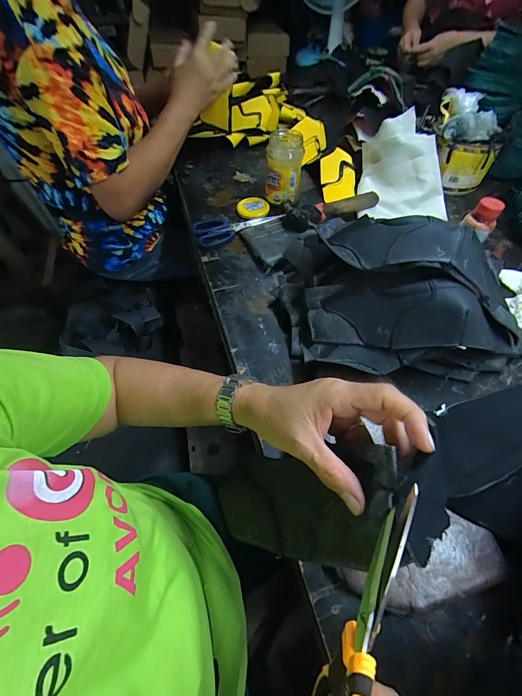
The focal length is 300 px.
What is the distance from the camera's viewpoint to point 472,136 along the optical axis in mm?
612

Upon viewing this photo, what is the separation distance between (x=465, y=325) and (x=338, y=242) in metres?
0.203

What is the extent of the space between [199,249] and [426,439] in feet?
1.761

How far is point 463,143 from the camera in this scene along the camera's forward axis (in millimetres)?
604

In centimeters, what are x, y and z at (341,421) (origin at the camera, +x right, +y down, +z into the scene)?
(6.7, 6.1, 24.5)

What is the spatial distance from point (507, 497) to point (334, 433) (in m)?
0.234

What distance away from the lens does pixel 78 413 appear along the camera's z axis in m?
0.276

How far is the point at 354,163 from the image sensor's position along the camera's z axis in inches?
27.62

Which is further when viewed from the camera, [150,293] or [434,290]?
[150,293]

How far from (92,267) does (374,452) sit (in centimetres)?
88.1

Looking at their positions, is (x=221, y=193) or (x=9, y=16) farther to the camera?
(x=221, y=193)

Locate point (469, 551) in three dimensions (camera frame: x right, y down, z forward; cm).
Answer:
(21.3, 20.8, 30.2)

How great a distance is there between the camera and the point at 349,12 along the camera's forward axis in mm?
1127

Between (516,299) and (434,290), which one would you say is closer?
(434,290)

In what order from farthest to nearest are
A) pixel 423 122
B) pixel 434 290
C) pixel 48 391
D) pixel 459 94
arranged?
1. pixel 423 122
2. pixel 459 94
3. pixel 434 290
4. pixel 48 391

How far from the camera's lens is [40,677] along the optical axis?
0.155 m

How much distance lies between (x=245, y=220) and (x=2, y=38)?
46.5cm

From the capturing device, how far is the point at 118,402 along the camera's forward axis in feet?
1.087

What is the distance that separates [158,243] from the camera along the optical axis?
80.2 cm

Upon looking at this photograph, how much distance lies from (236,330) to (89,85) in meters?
0.517

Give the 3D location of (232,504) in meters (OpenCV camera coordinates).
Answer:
(-0.029, 0.160, 0.302)

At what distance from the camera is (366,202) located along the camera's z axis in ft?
2.075

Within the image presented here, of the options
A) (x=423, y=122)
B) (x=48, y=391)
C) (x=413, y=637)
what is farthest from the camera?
(x=423, y=122)
